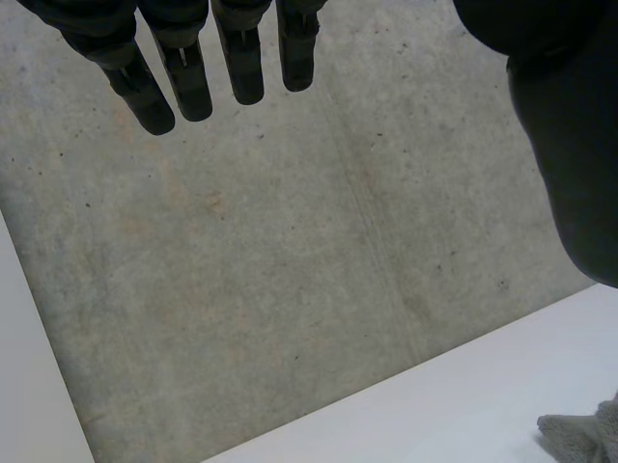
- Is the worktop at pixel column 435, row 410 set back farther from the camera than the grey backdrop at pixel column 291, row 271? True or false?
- false
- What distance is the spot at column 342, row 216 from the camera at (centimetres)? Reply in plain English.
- The spot at column 342, row 216 lies at roughly 68.9 centimetres from the camera.
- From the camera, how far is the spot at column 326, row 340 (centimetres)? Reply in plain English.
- In this image, the depth of the spot at column 326, row 340 is roughly 67.6 centimetres.
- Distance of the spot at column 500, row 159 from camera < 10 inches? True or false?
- false
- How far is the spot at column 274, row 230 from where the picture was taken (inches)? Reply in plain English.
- The range from the camera to the spot at column 274, row 230 is 26.3 inches.
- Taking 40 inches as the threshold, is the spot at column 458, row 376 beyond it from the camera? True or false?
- false
